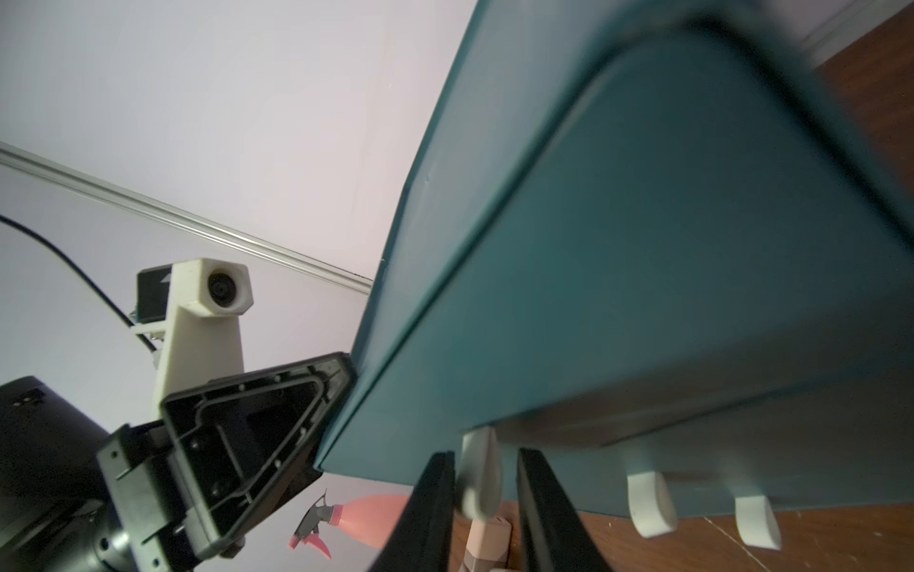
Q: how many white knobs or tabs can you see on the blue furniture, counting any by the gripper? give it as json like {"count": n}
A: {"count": 3}
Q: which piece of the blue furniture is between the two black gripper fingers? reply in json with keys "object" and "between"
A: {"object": "white knob", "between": "black gripper fingers"}
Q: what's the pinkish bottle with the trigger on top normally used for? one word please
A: spraying
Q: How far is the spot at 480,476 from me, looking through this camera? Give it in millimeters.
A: 86
